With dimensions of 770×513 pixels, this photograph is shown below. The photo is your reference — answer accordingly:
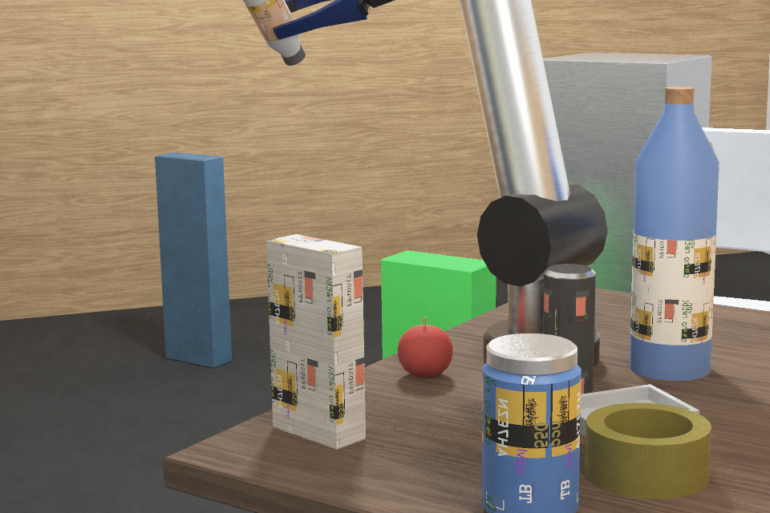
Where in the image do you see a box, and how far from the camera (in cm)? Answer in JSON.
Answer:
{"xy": [317, 339], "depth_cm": 117.3}

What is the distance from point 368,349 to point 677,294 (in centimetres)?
283.9

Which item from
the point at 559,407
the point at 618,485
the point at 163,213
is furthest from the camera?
the point at 163,213

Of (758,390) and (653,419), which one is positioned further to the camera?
(758,390)

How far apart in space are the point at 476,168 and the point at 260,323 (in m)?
1.134

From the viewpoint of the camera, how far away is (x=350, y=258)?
45.55 inches

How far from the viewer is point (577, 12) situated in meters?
5.025

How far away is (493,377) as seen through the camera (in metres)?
0.994

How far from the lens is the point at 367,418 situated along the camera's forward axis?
4.144ft

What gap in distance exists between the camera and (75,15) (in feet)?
14.580

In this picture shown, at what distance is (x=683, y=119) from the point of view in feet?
4.361

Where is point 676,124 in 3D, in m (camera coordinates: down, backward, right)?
(-0.139, -1.329, 0.306)

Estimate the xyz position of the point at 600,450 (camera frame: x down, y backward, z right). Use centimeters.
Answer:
(16.6, -107.8, 18.4)

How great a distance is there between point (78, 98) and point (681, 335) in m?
3.511

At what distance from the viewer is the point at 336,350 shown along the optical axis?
3.809 feet

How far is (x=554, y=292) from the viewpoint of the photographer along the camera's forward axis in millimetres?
1289

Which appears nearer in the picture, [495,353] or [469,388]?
[495,353]

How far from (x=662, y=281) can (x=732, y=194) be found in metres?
1.593
